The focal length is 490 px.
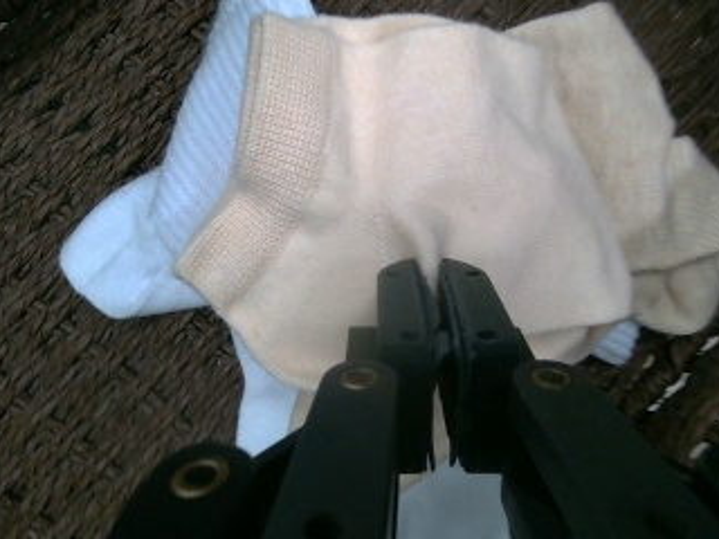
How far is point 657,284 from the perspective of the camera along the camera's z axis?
6.04 inches

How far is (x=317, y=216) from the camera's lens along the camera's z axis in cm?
9.9

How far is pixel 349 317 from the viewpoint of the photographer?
0.334 ft

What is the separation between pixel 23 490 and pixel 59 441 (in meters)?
0.018

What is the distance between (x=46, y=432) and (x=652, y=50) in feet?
0.816

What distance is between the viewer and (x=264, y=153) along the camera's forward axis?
11.2 centimetres

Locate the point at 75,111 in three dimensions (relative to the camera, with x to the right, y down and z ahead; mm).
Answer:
(-93, -52, 164)

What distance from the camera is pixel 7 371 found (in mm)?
158

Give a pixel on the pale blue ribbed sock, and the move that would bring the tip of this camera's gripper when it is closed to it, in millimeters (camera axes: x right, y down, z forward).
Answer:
(147, 221), offset (-78, -22, 35)

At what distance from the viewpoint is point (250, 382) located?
15.1cm

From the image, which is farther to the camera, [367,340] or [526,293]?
[526,293]

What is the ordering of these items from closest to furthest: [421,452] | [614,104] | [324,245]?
[421,452], [324,245], [614,104]

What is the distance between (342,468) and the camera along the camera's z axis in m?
0.054

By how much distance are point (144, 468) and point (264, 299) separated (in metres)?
0.095

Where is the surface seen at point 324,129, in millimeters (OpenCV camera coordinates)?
(-8, -33, 115)

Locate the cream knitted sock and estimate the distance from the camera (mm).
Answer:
(446, 169), 100 mm

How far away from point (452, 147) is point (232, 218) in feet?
0.160

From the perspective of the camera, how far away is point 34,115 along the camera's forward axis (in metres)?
0.163

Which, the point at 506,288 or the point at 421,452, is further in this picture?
the point at 506,288
